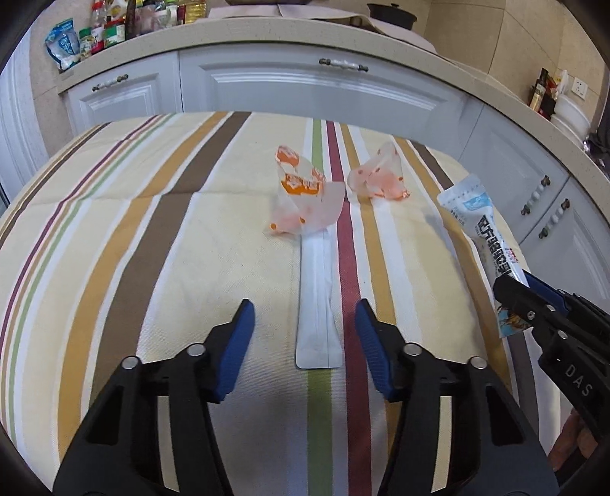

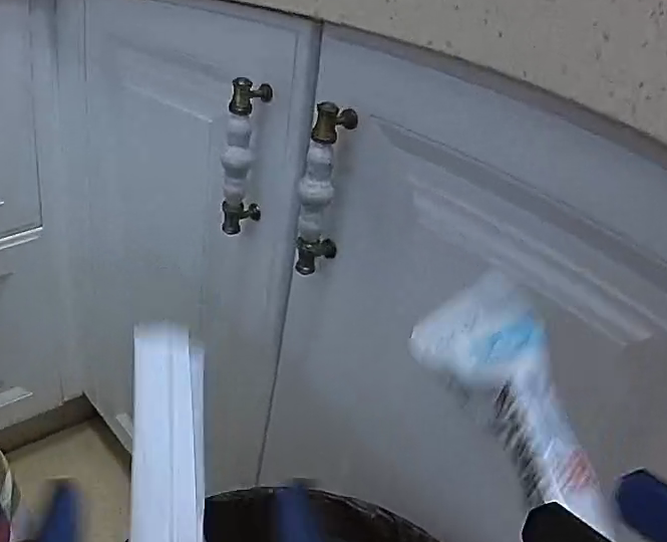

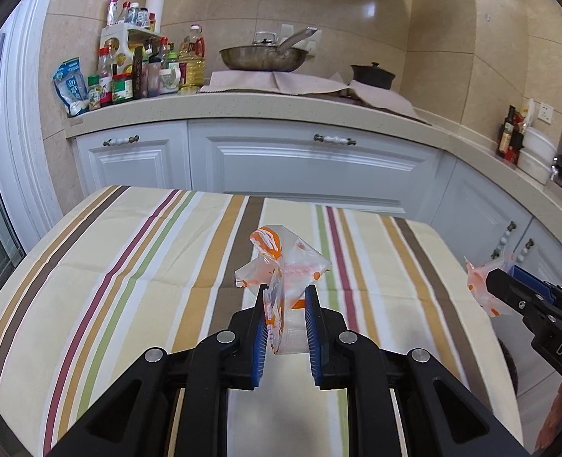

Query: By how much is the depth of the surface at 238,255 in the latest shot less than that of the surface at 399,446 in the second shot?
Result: 11.7 cm.
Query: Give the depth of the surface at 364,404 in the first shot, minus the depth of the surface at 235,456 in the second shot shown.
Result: -50.9 cm.
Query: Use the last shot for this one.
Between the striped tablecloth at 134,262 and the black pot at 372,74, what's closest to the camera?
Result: The striped tablecloth.
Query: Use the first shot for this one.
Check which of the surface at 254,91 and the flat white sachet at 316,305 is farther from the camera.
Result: The surface at 254,91.
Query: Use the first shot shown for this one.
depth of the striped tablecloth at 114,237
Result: About 14.1 cm.
